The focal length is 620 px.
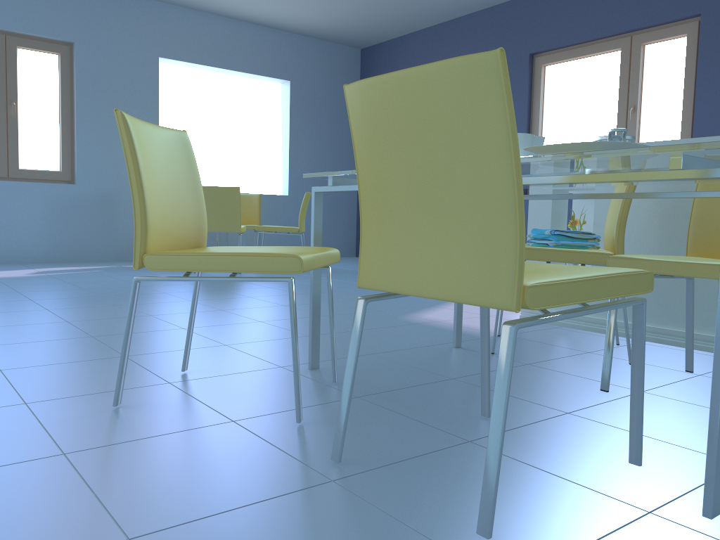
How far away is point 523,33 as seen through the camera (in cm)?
562

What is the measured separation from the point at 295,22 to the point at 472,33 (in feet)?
6.06

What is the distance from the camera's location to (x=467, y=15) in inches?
242

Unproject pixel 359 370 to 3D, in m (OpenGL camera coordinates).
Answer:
(0.00, -0.31, -1.91)

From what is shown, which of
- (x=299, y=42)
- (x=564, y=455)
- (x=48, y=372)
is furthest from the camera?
(x=299, y=42)

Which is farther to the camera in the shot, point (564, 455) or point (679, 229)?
point (679, 229)

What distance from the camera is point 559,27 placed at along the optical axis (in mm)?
5321

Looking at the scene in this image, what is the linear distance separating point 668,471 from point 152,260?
116cm

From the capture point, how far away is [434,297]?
3.29 feet

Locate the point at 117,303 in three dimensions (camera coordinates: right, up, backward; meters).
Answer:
(-1.25, -0.17, -3.20)

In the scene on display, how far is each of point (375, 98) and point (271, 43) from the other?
20.3ft

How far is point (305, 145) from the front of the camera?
7.12 m

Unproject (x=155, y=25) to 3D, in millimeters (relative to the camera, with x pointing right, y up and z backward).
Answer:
(-1961, 2346, -5987)

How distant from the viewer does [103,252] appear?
586 centimetres

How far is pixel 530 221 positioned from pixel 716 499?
2.07 m

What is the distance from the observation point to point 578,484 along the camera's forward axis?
111cm

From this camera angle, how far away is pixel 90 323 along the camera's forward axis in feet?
8.51

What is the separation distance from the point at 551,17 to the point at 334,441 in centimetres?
518

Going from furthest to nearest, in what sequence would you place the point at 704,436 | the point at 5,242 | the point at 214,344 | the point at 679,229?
1. the point at 5,242
2. the point at 679,229
3. the point at 214,344
4. the point at 704,436

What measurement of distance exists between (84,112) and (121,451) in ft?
17.1

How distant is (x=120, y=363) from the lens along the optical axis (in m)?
1.46

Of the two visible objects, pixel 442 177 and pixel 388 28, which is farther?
pixel 388 28
